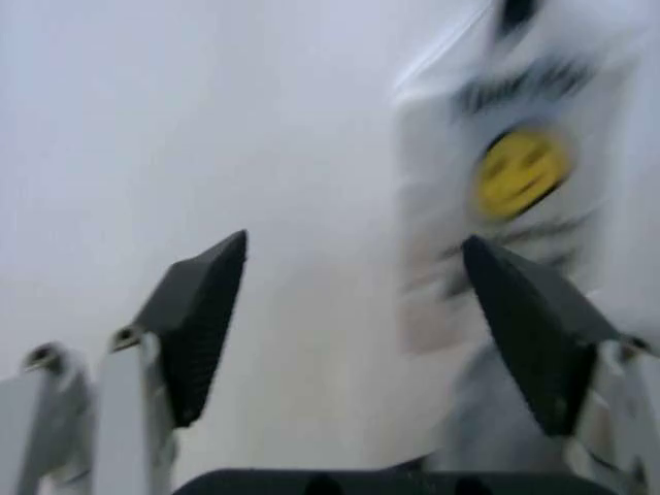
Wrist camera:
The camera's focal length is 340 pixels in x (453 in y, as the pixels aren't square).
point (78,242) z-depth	38.0 cm.
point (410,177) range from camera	40.0 cm.
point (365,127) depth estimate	37.9 cm.
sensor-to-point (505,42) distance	36.5 cm.
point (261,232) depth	40.4 cm.
